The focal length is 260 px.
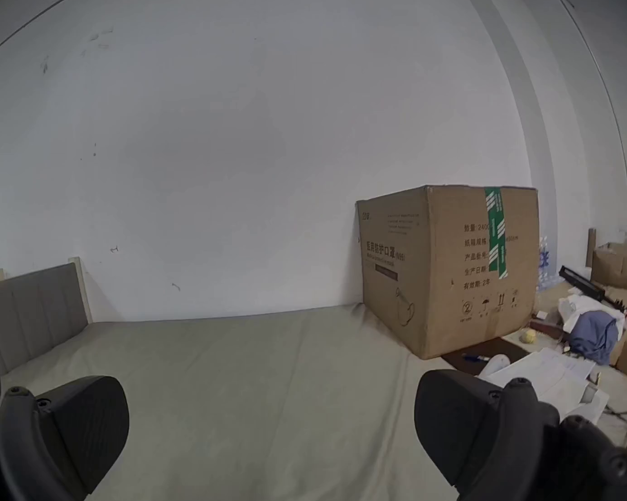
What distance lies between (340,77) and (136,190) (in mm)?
1200

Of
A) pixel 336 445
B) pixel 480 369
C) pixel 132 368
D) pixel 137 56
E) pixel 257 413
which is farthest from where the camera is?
pixel 137 56

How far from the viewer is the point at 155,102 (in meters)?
1.01

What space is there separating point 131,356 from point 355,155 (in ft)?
4.30

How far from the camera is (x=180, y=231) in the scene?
111.4cm

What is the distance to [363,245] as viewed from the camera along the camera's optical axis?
48.32 inches

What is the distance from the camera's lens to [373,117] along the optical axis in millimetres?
1201

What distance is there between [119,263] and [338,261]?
1.13 metres

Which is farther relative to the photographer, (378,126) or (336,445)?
(378,126)

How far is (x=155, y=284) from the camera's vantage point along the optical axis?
111.7cm

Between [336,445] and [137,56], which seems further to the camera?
[137,56]

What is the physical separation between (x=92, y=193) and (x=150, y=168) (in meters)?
0.38

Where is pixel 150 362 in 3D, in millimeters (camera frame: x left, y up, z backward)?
(541, -387, -699)

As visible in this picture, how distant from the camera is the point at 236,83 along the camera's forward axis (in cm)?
107.5

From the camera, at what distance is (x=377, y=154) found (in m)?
1.23

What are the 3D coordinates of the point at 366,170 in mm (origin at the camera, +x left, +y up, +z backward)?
(-268, 391, -1227)

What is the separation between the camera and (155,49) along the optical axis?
0.96 m

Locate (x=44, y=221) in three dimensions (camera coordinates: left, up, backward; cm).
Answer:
(156.9, 18.5, -93.9)

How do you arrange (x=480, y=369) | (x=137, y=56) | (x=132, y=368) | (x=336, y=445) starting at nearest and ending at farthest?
(x=336, y=445) < (x=480, y=369) < (x=132, y=368) < (x=137, y=56)

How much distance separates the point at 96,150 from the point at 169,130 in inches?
18.08

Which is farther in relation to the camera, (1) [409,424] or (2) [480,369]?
(2) [480,369]

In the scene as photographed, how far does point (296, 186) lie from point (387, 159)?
486 millimetres

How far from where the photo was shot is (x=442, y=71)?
1220 mm
